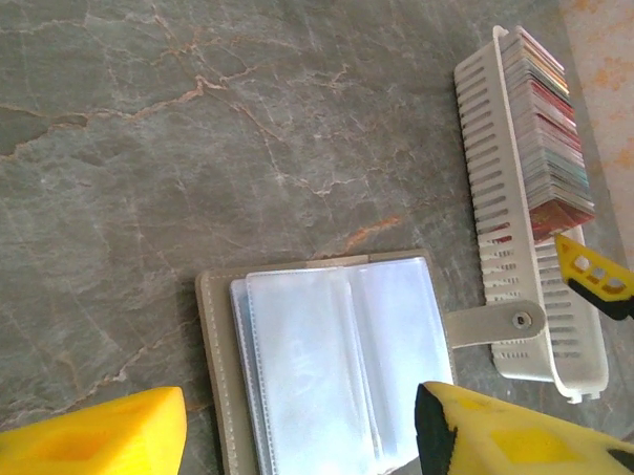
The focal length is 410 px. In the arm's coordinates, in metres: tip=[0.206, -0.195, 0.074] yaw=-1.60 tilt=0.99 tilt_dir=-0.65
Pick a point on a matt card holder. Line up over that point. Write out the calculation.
Matt card holder: at (211, 358)
Spot straight below the gripper: (175, 397)
Error right in the picture ~ 0.008 m
Error up in the picture ~ 0.013 m
Picture right, in the arm's axes = (cos(yaw), sin(yaw)) = (cos(-1.60), sin(-1.60)) = (-0.029, -1.000)
Picture up, in the arm's axes = (-sin(yaw), cos(yaw)) = (1.000, -0.029)
Move = error right * picture right + error up * picture up = 0.008 * (-0.029, -1.000) + 0.013 * (1.000, -0.029) = (0.013, -0.008) m
Target = tip + move = (0.206, -0.195) + (0.013, -0.008) = (0.219, -0.203) m
Distance to move = sqrt(0.013**2 + (-0.008)**2) = 0.015 m
Already lined up (within 0.02 m)? 0.015 < 0.02, so yes
